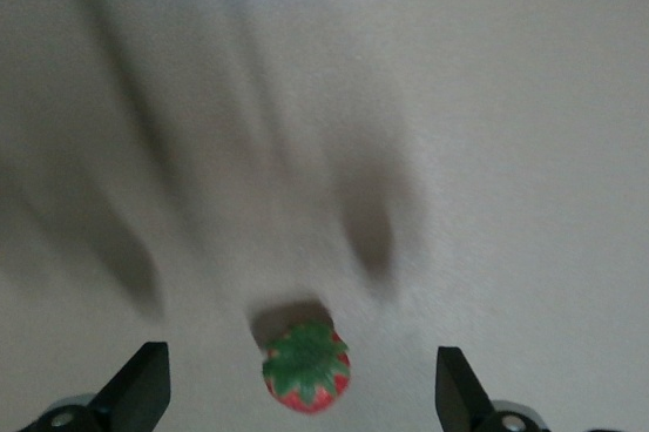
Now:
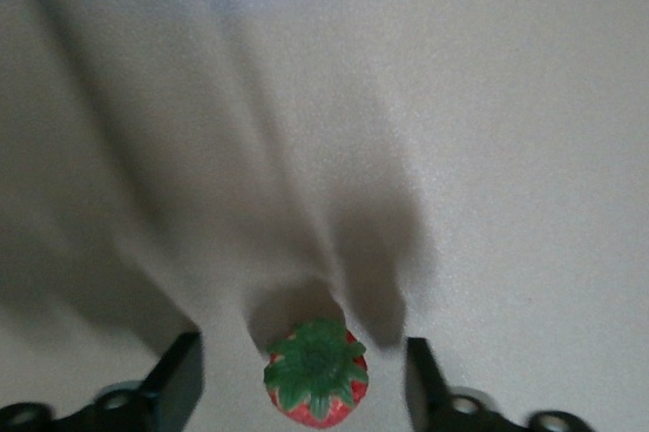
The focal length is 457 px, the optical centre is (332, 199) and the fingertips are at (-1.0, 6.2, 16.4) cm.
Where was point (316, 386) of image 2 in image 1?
[305, 377]
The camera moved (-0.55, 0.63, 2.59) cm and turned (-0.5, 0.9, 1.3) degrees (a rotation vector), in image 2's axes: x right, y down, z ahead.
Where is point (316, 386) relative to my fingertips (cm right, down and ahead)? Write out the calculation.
Same point in image 1: (305, 377)
Lens distortion: small
With the camera's turn undone = (305, 377) rotated by (0.5, -0.9, -1.3) degrees = (302, 373)
Parallax in x = 302 - 316 = -14 px
Pixels from centre = 302 - 332 = -30 px
Depth = (focal length * move right - pixels from centre * move ahead) / parallax = (457 * (-0.55) - (-30) * 2.59) / (-14) = (-251.35 - (-77.7)) / (-14) = -173.65 / (-14) = 12.4 cm
Right of the camera = (x - centre x) * depth / focal length = (316 - 332) * 12.4 / 457 = -0.4 cm
Down from the camera = (y - centre y) * depth / focal length = (386 - 199) * 12.4 / 457 = 5.1 cm
Offset = (right, down, depth) - fingertips = (-0.4, 5.1, 12.4) - (-1.0, 6.2, 16.4) = (0.6, -1.1, -4.0) cm
Would closing now pinch that exact spot? maybe
